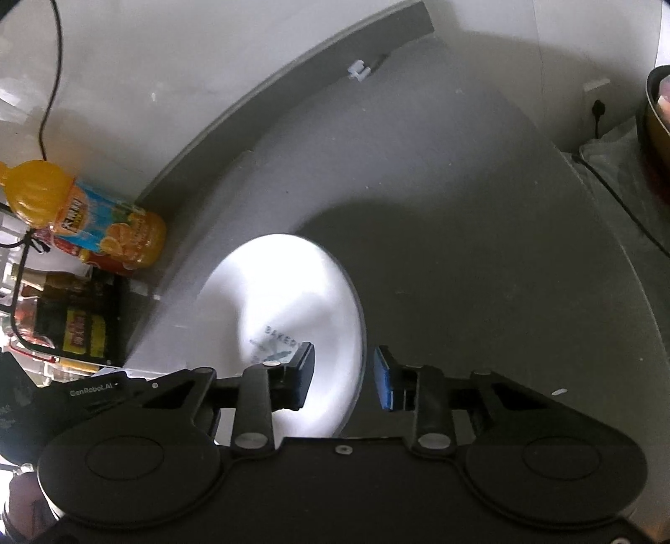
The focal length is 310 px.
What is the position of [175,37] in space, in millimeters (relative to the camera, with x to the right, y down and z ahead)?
(-164, -233, 204)

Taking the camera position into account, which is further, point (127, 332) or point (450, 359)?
point (127, 332)

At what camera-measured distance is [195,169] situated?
0.346 m

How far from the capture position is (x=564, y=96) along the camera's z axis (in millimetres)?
351

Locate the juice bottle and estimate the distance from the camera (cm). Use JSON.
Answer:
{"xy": [88, 217], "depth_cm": 27.4}

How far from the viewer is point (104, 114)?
0.242m

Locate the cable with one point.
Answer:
(58, 70)

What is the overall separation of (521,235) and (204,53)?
32.7 centimetres

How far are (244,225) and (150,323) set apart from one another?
7.78 inches

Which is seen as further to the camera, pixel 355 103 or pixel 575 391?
pixel 355 103

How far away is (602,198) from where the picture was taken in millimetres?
307

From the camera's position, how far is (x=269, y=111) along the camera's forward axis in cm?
30.6

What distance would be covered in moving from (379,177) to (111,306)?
0.456 metres

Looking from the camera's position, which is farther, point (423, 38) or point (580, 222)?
point (423, 38)

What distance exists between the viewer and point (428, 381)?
0.085 m

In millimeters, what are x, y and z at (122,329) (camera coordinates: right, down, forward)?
(-343, 86, 392)

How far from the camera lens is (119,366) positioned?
0.364m

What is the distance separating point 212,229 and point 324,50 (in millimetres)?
226

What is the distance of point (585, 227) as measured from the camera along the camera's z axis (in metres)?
0.144
